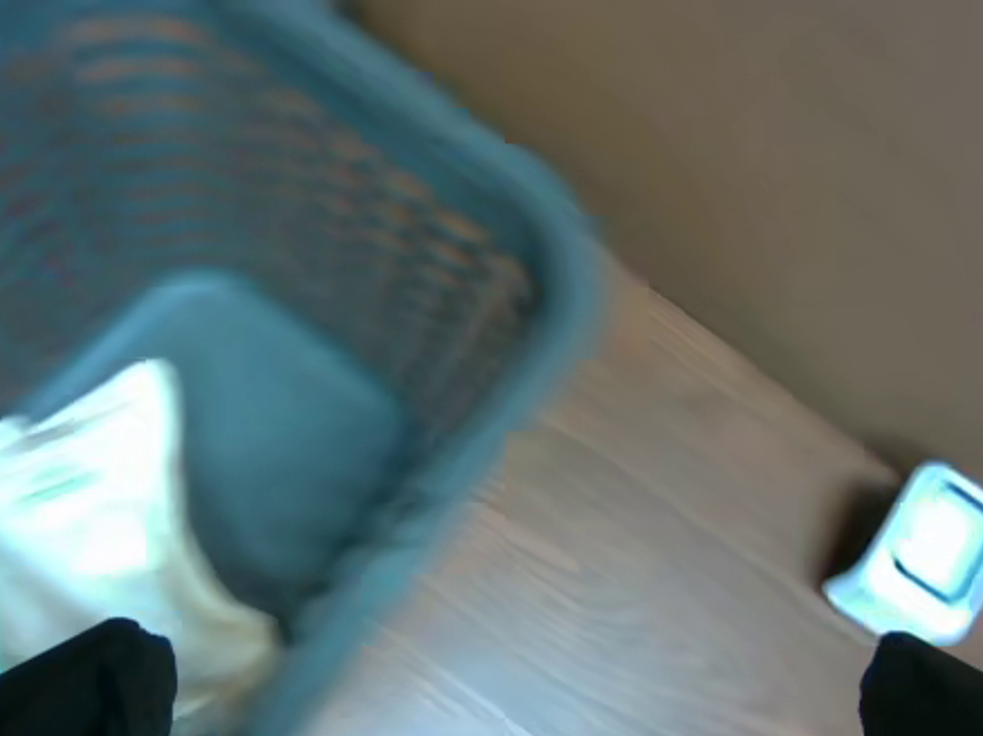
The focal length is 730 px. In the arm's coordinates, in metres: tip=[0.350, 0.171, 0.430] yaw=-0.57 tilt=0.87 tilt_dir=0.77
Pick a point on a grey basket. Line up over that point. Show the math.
Grey basket: at (461, 337)
Spot straight below the gripper: (330, 690)
Offset right in the image ≈ 0.048 m
Offset up in the image ≈ 0.191 m
Image right, in the arm's axes = (cos(yaw), sin(yaw)) = (cos(-0.57), sin(-0.57)) = (0.842, -0.540)
Image up, in the arm's axes = (-sin(yaw), cos(yaw)) = (0.540, 0.842)
Move = offset right · image right + offset up · image up = 0.048 · (0.842, -0.540) + 0.191 · (0.540, 0.842) = (0.144, 0.135) m
Target = tip + move = (0.350, 0.171) + (0.144, 0.135) = (0.494, 0.306) m
Distance to move = √(0.144² + 0.135²) = 0.197 m
Lined up before moving (within 0.02 m)? 0.197 ≥ 0.02, so no
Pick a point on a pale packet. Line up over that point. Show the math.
Pale packet: at (90, 528)
Spot straight below the gripper: (330, 690)
Offset right in the image ≈ -0.150 m
Offset up in the image ≈ 0.086 m
Image right, in the arm's axes = (cos(yaw), sin(yaw)) = (cos(-0.57), sin(-0.57)) = (0.842, -0.540)
Image up, in the arm's axes = (-sin(yaw), cos(yaw)) = (0.540, 0.842)
Move = offset right · image right + offset up · image up = -0.150 · (0.842, -0.540) + 0.086 · (0.540, 0.842) = (-0.080, 0.153) m
Target = tip + move = (0.350, 0.171) + (-0.080, 0.153) = (0.270, 0.324) m
Distance to move = √((-0.080)² + 0.153²) = 0.173 m
Lined up before moving (within 0.02 m)? 0.173 ≥ 0.02, so no
